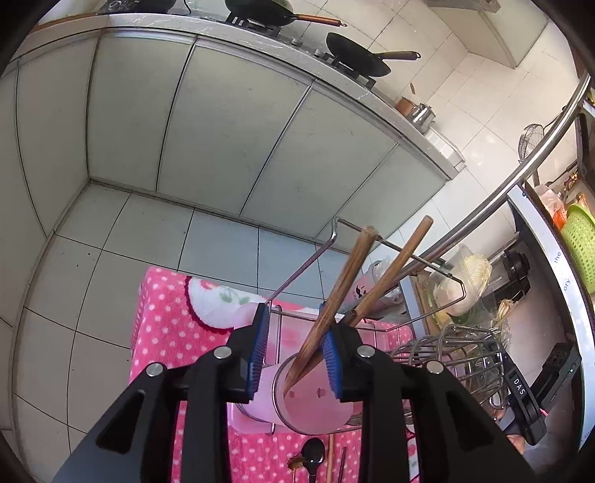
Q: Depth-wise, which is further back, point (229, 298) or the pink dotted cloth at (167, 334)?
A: Point (229, 298), by depth.
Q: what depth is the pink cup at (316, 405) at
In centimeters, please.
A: The depth is 12.8cm.
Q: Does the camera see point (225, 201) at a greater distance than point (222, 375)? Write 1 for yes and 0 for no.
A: 1
